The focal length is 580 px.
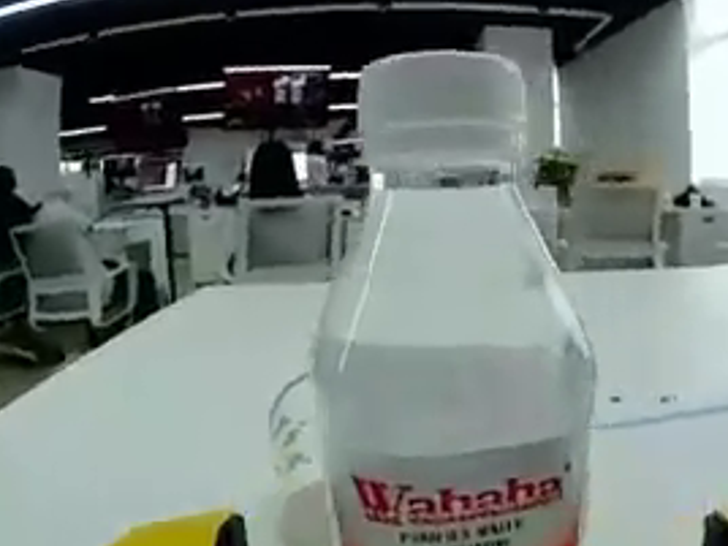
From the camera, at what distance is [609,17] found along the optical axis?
5.222 metres

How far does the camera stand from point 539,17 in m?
5.428

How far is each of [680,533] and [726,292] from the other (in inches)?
24.10

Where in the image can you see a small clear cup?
(302, 490)

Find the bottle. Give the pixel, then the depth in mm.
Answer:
(452, 408), 91 mm

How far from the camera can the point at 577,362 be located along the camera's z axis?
96 millimetres

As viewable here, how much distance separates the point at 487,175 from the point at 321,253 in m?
2.535

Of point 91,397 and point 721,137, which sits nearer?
point 91,397

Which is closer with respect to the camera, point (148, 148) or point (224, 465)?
point (224, 465)

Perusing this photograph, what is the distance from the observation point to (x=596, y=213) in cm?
302.6

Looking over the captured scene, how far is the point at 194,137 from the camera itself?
4.476 meters

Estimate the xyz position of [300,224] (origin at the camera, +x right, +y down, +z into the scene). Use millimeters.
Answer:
(-294, -218, 2598)

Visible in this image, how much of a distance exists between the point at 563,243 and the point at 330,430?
10.499 ft

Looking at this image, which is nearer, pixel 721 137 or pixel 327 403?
pixel 327 403

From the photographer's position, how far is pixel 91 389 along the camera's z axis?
1.492ft

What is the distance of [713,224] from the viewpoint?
3.071 m

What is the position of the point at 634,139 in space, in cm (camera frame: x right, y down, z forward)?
(269.2, -135.8, 520.8)

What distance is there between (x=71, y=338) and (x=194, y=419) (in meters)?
3.383

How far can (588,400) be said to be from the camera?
98mm
